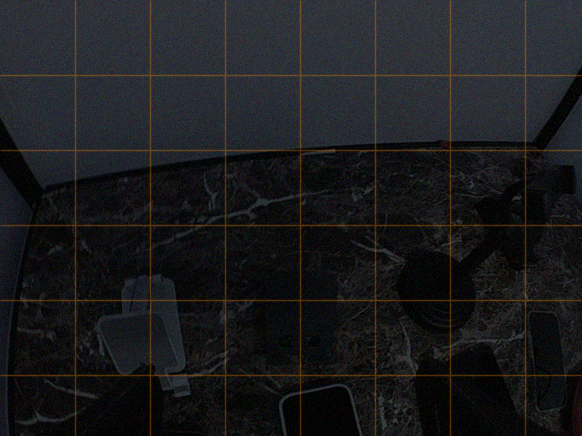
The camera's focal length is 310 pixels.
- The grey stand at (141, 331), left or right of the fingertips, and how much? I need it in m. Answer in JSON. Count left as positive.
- {"left_m": 0.129}
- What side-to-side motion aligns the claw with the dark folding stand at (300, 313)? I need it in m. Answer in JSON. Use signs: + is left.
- {"left_m": -0.013}
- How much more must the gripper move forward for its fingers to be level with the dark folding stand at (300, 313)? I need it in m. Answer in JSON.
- {"value_m": 0.165}
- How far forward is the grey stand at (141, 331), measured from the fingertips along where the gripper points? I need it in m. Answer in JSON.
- {"value_m": 0.119}
